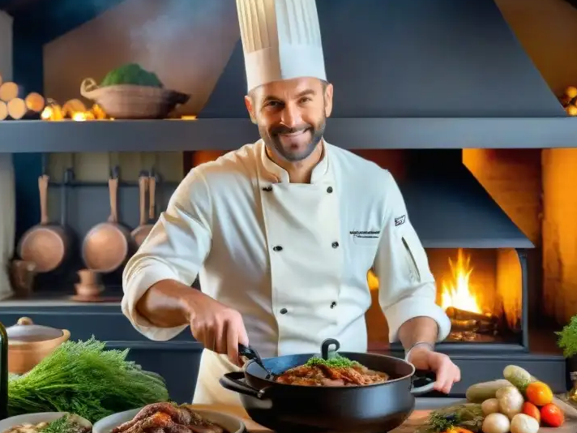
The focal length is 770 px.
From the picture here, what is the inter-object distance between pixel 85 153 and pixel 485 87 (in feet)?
7.96

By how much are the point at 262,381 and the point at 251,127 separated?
95.4 inches

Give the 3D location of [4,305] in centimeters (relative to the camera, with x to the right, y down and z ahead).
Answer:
(-149, 47, 409)

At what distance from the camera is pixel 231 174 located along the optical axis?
2305mm

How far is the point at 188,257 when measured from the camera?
220cm

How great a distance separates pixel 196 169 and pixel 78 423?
917 mm

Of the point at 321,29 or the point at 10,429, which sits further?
the point at 321,29

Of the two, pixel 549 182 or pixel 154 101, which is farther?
pixel 549 182

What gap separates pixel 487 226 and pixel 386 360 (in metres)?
2.47

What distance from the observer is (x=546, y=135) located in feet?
12.4

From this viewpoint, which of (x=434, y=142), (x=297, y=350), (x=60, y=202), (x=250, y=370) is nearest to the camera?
(x=250, y=370)

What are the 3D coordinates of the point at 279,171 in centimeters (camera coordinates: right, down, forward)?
(-2, -13, 225)

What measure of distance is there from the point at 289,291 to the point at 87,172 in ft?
9.50

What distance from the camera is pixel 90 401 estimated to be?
177 cm

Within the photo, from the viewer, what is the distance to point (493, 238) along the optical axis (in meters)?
3.93

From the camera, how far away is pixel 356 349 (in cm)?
237

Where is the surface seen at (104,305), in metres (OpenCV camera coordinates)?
(-0.99, 0.48, 4.16)

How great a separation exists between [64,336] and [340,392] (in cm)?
140

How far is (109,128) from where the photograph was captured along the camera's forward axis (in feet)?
12.7

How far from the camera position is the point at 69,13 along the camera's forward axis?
4755 mm

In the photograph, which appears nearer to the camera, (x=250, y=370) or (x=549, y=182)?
(x=250, y=370)

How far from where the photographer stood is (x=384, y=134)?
377cm

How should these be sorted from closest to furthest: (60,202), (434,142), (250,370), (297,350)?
1. (250,370)
2. (297,350)
3. (434,142)
4. (60,202)
